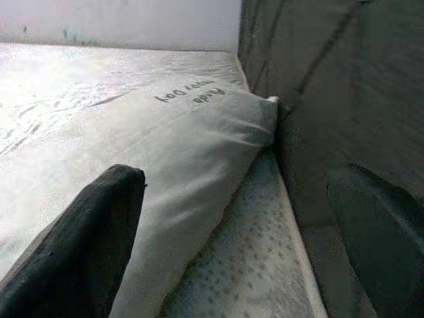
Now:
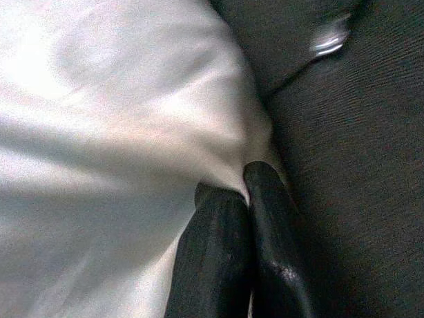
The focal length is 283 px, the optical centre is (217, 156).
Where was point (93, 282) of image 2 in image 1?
out of view
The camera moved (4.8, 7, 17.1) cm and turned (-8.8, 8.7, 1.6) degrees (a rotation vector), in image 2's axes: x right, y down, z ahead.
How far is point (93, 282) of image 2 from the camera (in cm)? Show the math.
Same point in image 1: out of view, so can't triangulate
Estimated depth ≈ 9.0 cm
